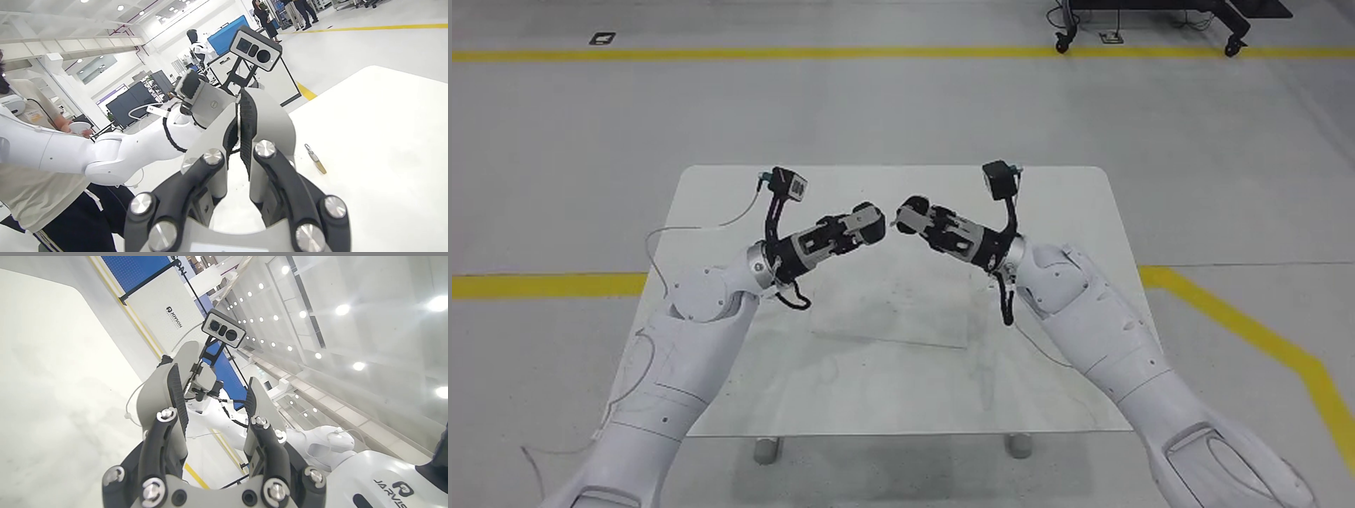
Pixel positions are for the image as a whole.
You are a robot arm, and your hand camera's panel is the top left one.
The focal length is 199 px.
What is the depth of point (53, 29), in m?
4.73
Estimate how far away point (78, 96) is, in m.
5.00
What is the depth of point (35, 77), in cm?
465.1
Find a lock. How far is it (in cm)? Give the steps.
Pixel: (316, 158)
Opposite edges: (305, 143), (324, 173)
Size in pixels = √((324 - 305)² + (173 - 143)²) = 36 px
Actual size ≈ 6.9 cm
Depth = focal length × actual size / size in pixels = 199 × 6.9 / 36 = 38.1 cm
